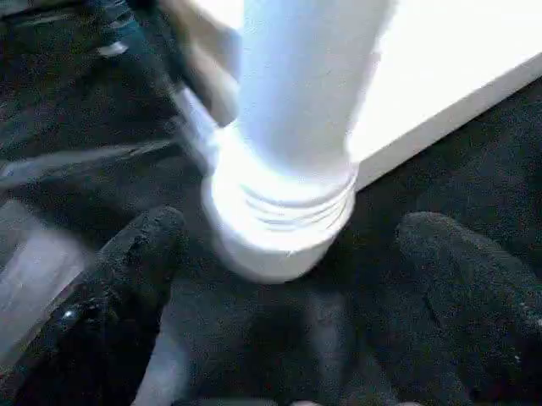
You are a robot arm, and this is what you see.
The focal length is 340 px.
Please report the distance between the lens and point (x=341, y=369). 13.1cm from the camera.
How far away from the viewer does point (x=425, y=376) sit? Looks like 13.0cm.
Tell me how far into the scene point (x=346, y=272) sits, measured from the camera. I'd estimate 15.3cm.
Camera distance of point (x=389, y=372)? I'd estimate 13.1cm.
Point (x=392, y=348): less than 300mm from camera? yes
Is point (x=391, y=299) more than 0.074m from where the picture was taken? yes
